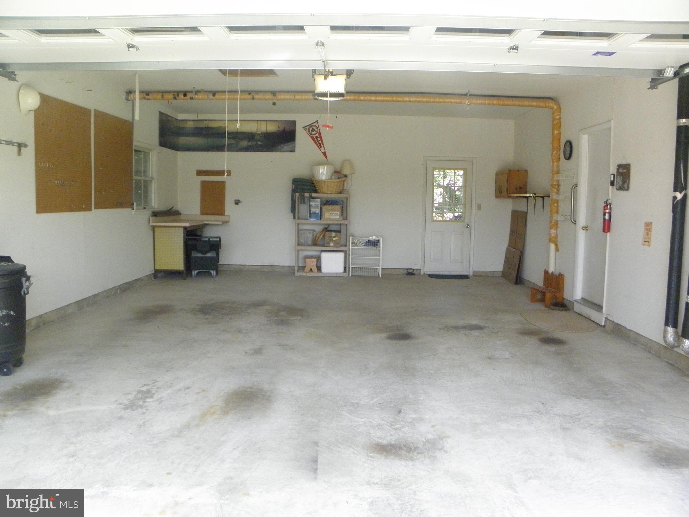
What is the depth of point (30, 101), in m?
5.187
